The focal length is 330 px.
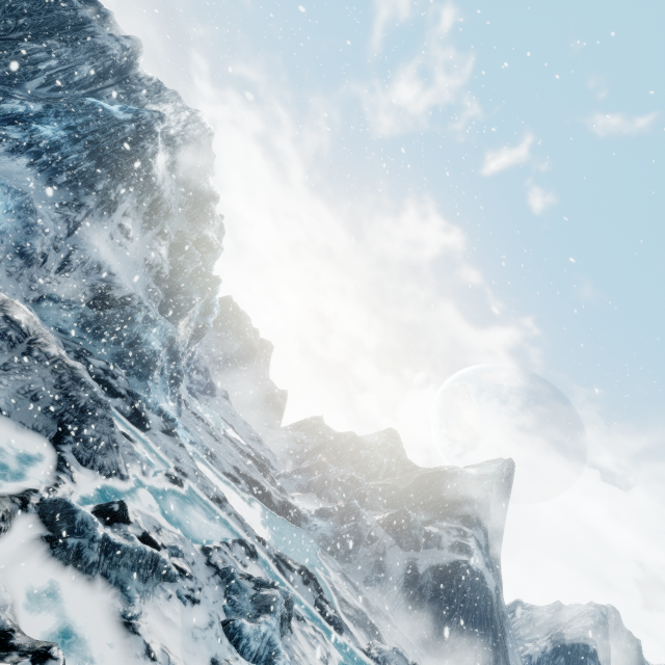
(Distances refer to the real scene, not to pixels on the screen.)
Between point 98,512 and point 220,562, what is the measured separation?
208 inches

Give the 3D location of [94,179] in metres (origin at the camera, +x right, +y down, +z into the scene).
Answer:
(-21.37, -13.73, 29.80)

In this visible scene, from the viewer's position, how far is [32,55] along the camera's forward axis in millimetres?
31594

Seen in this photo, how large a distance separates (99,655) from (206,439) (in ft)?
89.3

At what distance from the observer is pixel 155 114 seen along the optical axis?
33875 millimetres

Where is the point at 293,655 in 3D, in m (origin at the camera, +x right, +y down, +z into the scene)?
(-1.36, 11.24, 11.59)

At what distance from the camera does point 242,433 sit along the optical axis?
72.2 meters

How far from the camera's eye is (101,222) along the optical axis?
31.0 meters

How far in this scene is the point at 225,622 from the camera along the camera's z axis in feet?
31.9

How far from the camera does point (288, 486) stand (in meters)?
49.5

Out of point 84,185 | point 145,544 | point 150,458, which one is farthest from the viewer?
point 84,185

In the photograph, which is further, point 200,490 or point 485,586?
point 485,586

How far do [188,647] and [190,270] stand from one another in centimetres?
4143

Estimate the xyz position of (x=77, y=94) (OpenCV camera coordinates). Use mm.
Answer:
(-27019, -25258, 35219)

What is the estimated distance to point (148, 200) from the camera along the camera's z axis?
127 ft

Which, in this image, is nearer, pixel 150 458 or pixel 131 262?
pixel 150 458

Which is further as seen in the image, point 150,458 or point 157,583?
point 150,458

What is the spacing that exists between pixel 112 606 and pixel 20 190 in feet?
79.1

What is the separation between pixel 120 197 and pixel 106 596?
35.6 metres

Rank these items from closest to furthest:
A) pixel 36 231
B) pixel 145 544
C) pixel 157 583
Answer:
1. pixel 157 583
2. pixel 145 544
3. pixel 36 231

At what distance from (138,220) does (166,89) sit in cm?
2060

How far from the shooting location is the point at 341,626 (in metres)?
18.6

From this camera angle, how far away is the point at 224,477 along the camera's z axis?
26.2m
